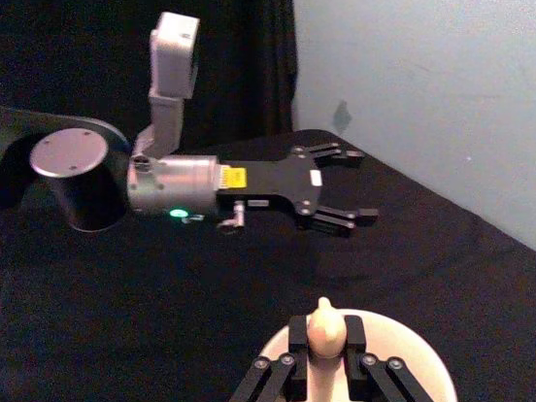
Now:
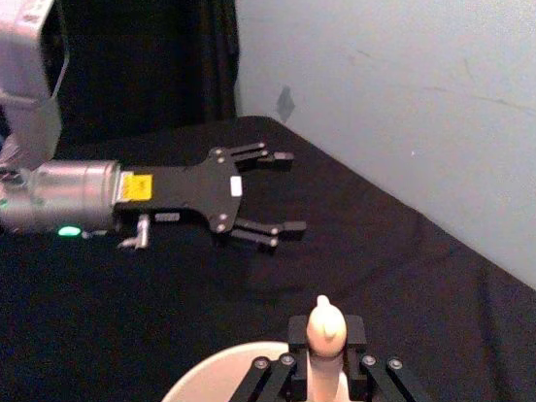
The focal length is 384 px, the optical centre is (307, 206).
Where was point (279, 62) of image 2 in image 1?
[336, 79]
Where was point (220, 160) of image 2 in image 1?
[301, 156]
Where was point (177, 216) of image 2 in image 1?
[266, 202]
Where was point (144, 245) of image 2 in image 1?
[241, 224]
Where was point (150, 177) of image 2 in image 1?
[243, 169]
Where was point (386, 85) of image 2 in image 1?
[442, 95]
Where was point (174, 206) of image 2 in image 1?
[265, 193]
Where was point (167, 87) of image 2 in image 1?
[232, 105]
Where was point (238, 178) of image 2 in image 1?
[317, 171]
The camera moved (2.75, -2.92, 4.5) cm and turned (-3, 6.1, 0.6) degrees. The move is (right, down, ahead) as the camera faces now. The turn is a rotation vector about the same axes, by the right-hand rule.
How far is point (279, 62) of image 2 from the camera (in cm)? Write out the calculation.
Match in image 1: (336, 79)
Lens distortion: small
Without the rotation = (336, 79) rotated by (3, -6.1, -0.6) degrees = (294, 56)
Disparity in x = 294 - 279 = 15 px
Pixels from centre = 294 - 307 = -13 px
Depth = (focal length * move right - pixels from centre * move ahead) / disparity = (384 * 2.75 - (-13) * 4.5) / 15 = (1056 - (-58.5)) / 15 = 1114.5 / 15 = 74.3 cm
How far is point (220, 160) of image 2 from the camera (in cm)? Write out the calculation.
Match in image 1: (301, 156)
Lens distortion: small
Without the rotation = (301, 156) rotated by (3, -6.1, -0.6) degrees = (259, 135)
Disparity in x = 259 - 220 = 39 px
Pixels from centre = 259 - 307 = -48 px
Depth = (focal length * move right - pixels from centre * move ahead) / disparity = (384 * 2.75 - (-48) * 4.5) / 39 = (1056 - (-216)) / 39 = 1272 / 39 = 32.6 cm
